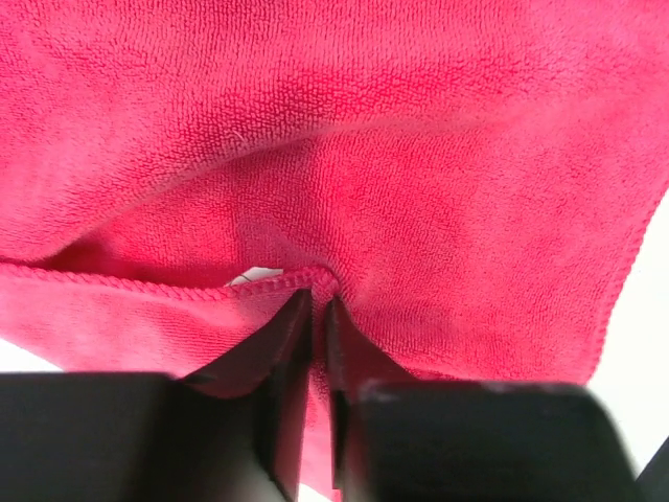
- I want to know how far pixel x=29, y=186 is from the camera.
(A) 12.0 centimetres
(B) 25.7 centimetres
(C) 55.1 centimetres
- A
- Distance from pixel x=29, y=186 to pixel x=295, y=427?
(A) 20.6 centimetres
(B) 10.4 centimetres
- B
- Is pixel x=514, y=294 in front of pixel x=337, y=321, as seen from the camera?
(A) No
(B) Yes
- A
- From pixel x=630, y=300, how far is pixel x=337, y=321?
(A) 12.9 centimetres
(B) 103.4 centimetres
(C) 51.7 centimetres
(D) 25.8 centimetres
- A
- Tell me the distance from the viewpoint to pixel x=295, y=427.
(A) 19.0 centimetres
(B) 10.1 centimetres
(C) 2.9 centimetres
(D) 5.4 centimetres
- B
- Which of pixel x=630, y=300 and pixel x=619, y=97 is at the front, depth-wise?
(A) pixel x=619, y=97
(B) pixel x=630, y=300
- A
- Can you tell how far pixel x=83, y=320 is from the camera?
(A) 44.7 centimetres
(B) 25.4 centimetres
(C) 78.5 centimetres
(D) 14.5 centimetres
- D
